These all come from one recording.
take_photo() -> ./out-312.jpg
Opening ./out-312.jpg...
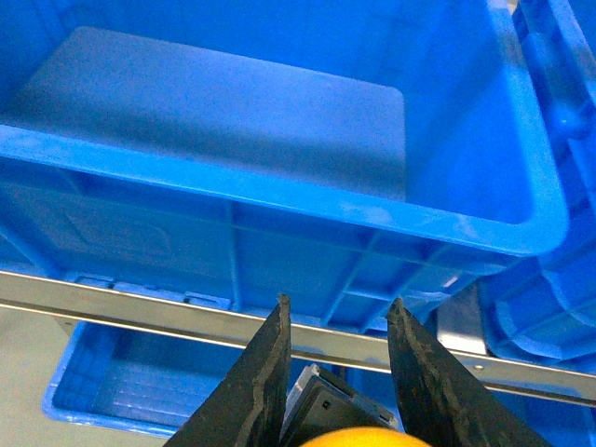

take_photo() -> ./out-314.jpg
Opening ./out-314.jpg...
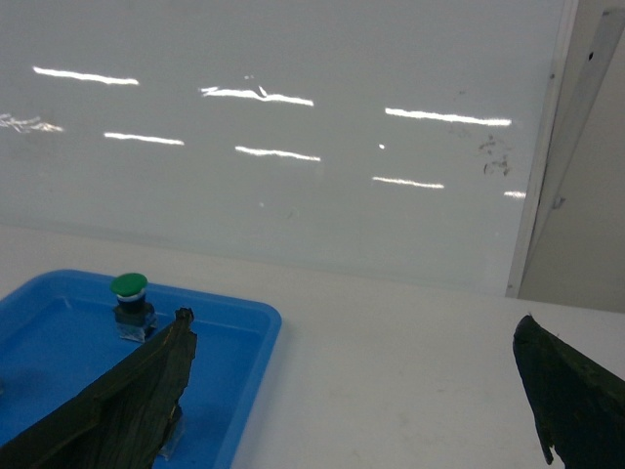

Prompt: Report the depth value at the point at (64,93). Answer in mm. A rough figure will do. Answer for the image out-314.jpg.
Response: Close to 630 millimeters.

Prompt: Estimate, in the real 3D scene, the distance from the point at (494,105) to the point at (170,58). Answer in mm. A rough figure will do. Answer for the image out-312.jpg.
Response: They're about 357 millimeters apart.

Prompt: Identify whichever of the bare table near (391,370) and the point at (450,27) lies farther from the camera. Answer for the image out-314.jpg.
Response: That would be the point at (450,27).

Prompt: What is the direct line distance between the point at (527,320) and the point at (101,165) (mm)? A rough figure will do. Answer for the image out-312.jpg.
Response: I'd say 269 millimeters.

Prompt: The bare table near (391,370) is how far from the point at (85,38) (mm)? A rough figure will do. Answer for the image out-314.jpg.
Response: Just about 659 millimeters.

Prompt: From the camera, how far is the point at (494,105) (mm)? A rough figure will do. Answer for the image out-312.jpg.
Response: Around 224 millimeters.

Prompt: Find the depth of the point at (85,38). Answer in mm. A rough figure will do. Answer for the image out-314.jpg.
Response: Around 604 millimeters.

